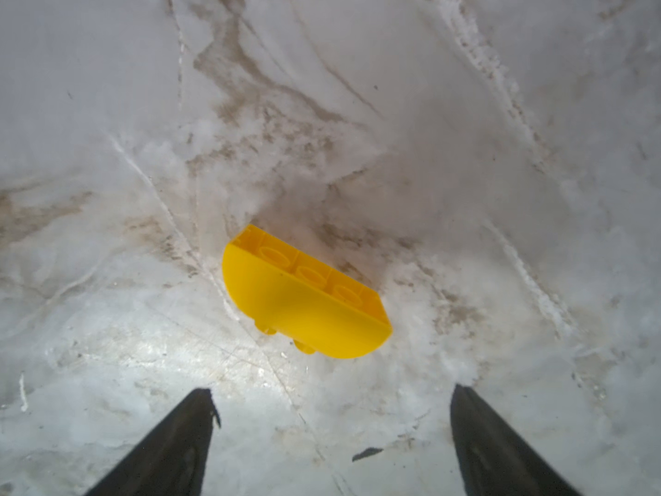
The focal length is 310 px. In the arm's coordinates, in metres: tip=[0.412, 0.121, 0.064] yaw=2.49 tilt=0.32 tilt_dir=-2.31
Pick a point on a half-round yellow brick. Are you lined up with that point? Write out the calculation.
Half-round yellow brick: at (305, 297)
Spot straight below the gripper: (332, 329)
Error right in the image ≈ -0.010 m
Error up in the image ≈ 0.026 m
Image right, in the arm's axes = (cos(yaw), sin(yaw)) = (cos(2.49), sin(2.49)) = (-0.795, 0.606)
Image up, in the arm's axes = (-sin(yaw), cos(yaw)) = (-0.606, -0.795)
Move = error right × image right + error up × image up = -0.010 × (-0.795, 0.606) + 0.026 × (-0.606, -0.795) = (-0.008, -0.027) m
Goal = tip + move = (0.412, 0.121) + (-0.008, -0.027) = (0.404, 0.094) m
Distance to move = √((-0.008)² + (-0.027)²) = 0.028 m
Lined up (within 0.02 m)? 0.028 ≥ 0.02, so no
